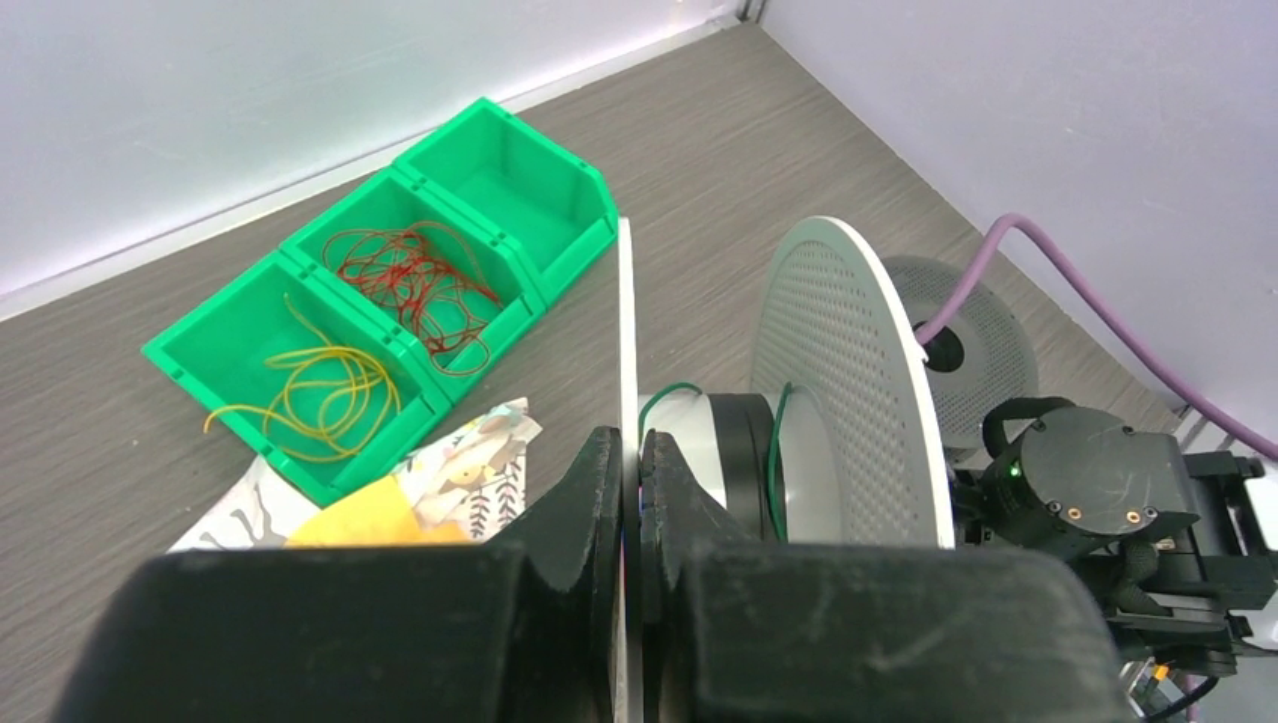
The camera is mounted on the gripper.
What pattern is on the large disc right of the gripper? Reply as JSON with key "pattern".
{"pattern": "rows of small holes"}
Range to the green bin located at (565, 226)? [cm] Number only.
66
Wider than 10 centimetres? I mean the green bin located at (565, 226).
Yep
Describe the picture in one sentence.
A black gripper is in the foreground above a grey wood-grain surface, with joined green bins holding red and yellow cords, a patterned cloth-like item, a large perforated disc and a spool to the right, and part of a robot arm.
What is the true length of the green bin located at (565, 226), not its size in pixels? [cm] Number only.
36
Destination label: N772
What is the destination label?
The destination label is N772.
